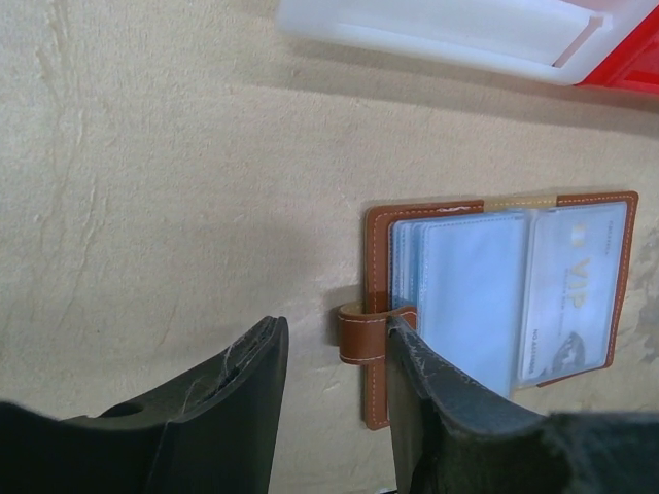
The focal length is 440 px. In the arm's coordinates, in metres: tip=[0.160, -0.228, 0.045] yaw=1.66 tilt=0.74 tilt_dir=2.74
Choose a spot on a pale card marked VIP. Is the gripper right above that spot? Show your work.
Pale card marked VIP: pixel (575, 288)
Spot straight below the gripper: (303, 297)
Error right in the picture ≈ 0.141 m
Error up in the picture ≈ -0.009 m (measured in the arm's xy plane; from this camera angle, the point appears above the landing spot)
Picture right, in the arm's axes = (cos(yaw), sin(yaw)) = (cos(1.66), sin(1.66)) = (-0.089, 0.996)
Picture up, in the arm's axes = (-sin(yaw), cos(yaw)) = (-0.996, -0.089)
Move = error right × picture right + error up × picture up = 0.141 × (-0.089, 0.996) + (-0.009) × (-0.996, -0.089) = (-0.004, 0.141) m
Target = tip + move = (0.160, -0.228) + (-0.004, 0.141) = (0.156, -0.087) m
Length of the move = √((-0.004)² + 0.141²) = 0.141 m
Lined up (within 0.02 m)? 0.141 ≥ 0.02, so no
